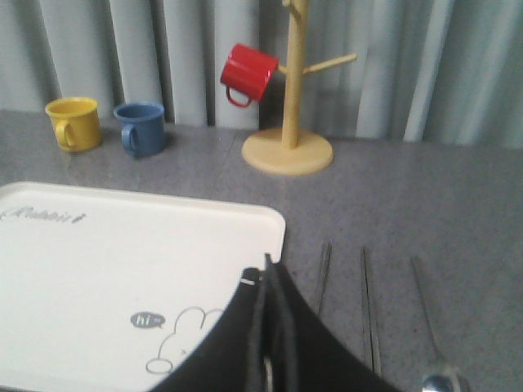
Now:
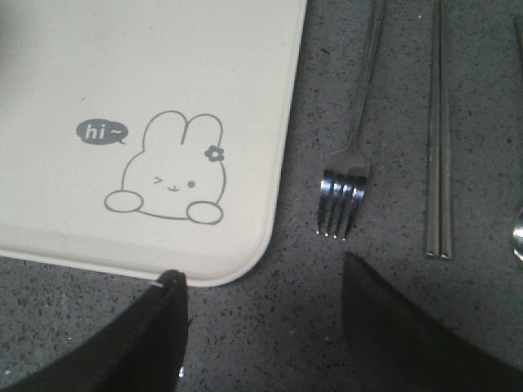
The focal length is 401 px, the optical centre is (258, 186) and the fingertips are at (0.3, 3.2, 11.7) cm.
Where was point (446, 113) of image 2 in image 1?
[373, 312]
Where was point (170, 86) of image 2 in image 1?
[195, 291]
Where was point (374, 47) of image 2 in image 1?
[325, 272]
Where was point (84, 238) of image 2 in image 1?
[130, 391]
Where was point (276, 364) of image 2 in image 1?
out of view
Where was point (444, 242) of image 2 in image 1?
out of view
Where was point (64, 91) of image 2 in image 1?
[125, 294]
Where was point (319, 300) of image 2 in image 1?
out of view
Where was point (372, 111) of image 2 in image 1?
[326, 310]
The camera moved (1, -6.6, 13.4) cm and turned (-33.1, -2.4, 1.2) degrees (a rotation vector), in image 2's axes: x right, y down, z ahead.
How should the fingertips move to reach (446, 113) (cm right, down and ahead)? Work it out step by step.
Same point in image 1: (373, 312)
Lens distortion: small
Without the rotation = (373, 312) rotated by (33.1, 2.4, -1.2) degrees = (391, 71)
Shift in x = 391 - 446 = -55 px
Pixels from centre = 391 - 258 = 133 px
Depth = (focal length · move right - pixels from centre · move ahead) / shift = (401 · 1 - 133 · 13.4) / (-55) = (401 - 1782.2) / (-55) = -1381.2 / (-55) = 25.1 cm
Right of the camera ≈ 11.6 cm
Down from the camera ≈ -4.6 cm
Offset = (right, down, depth) - fingertips = (11.6, -4.6, 25.1) - (0.3, 3.2, 11.7) = (11.3, -7.8, 13.4) cm
Between the fingers? no
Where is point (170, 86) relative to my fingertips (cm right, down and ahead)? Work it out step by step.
Same point in image 1: (195, 291)
Lens distortion: small
Without the rotation = (195, 291) rotated by (33.1, 2.4, -1.2) degrees = (211, 54)
Shift in x = 211 - 170 = 41 px
Pixels from centre = 211 - 258 = -47 px
Depth = (focal length · move right - pixels from centre · move ahead) / shift = (401 · 1 - (-47) · 13.4) / 41 = (401 - (-629.8)) / 41 = 1030.8 / 41 = 25.1 cm
Right of the camera = (x - centre x) · depth / focal length = (170 - 258) · 25.1 / 401 = -5.5 cm
Down from the camera = (y - centre y) · depth / focal length = (86 - 186) · 25.1 / 401 = -6.3 cm
Offset = (right, down, depth) - fingertips = (-5.5, -6.3, 25.1) - (0.3, 3.2, 11.7) = (-5.8, -9.5, 13.4) cm
Between the fingers? no
